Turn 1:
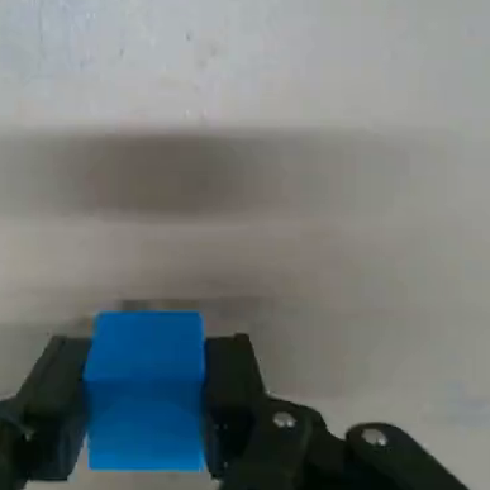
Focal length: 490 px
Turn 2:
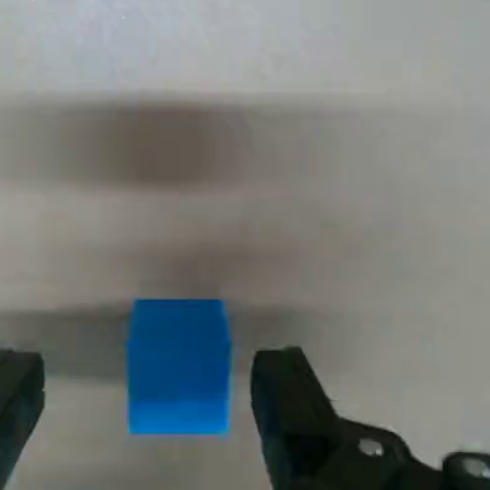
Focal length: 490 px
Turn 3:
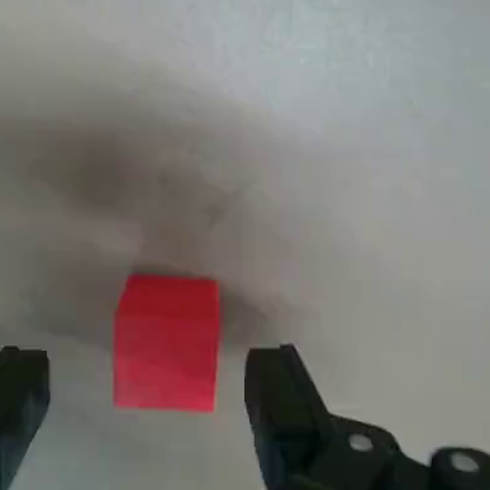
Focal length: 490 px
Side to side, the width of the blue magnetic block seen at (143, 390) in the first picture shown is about 3 cm.
